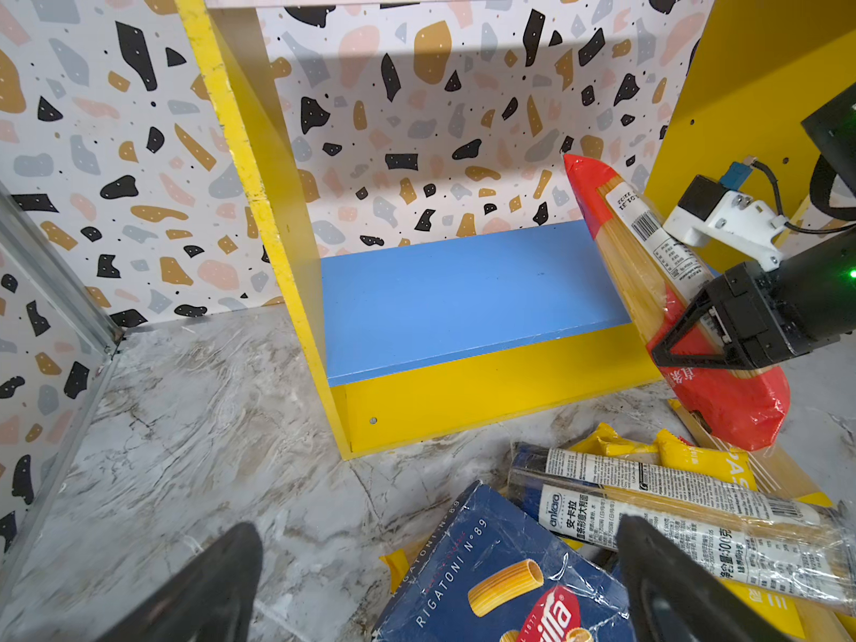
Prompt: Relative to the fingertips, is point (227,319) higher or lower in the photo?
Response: Point (227,319) is higher in the photo.

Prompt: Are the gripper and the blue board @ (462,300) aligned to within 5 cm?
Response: no

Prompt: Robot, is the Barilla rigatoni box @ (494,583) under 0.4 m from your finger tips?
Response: yes

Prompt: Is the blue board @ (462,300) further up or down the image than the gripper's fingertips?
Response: In the image, the blue board @ (462,300) appears further up.

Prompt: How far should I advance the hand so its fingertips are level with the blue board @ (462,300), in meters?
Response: Around 0.33 m forward.

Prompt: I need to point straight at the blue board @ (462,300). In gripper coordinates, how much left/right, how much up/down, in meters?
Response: Shift 0.03 m right and 0.06 m down.

